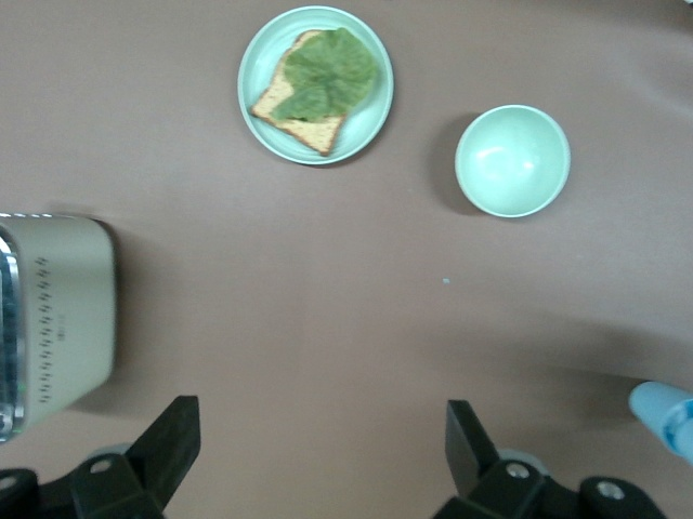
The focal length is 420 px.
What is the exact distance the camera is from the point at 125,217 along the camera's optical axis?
0.593 metres

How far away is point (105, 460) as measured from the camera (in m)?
0.109

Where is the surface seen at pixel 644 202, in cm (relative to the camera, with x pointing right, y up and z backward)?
(39.3, 8.2, -55.4)

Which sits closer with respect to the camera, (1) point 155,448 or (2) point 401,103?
(1) point 155,448

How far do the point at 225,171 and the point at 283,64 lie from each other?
0.160m

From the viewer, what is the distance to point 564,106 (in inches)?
21.53

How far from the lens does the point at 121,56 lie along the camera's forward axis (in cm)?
56.9

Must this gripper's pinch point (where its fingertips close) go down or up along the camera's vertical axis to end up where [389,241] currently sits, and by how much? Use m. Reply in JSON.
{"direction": "up", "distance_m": 0.093}

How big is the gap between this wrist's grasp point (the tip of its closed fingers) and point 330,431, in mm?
483

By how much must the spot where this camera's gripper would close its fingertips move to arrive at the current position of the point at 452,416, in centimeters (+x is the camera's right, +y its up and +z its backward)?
(4.5, 1.1, 2.3)

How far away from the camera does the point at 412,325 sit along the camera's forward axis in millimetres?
588

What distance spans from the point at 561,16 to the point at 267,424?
26.95 inches

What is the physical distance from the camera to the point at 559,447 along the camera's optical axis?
1.951 ft

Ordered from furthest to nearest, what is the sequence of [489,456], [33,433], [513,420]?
[33,433] > [513,420] > [489,456]

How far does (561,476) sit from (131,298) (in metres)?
0.672

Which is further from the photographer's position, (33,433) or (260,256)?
(33,433)

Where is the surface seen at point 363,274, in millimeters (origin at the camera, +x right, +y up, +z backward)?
(18, -14, -584)

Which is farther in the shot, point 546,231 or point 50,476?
point 50,476

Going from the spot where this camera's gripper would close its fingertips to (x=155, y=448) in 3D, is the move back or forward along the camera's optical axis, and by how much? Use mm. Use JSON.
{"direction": "back", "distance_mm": 45}

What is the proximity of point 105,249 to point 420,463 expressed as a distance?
0.538 meters

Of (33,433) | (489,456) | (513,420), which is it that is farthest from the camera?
(33,433)

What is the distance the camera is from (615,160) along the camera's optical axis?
1.806ft

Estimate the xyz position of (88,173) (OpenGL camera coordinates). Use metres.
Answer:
(-0.370, 0.128, -0.589)

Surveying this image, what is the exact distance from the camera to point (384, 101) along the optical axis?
1.783 ft

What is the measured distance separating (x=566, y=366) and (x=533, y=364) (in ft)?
0.152

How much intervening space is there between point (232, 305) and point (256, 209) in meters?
0.141

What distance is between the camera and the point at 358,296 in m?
0.588
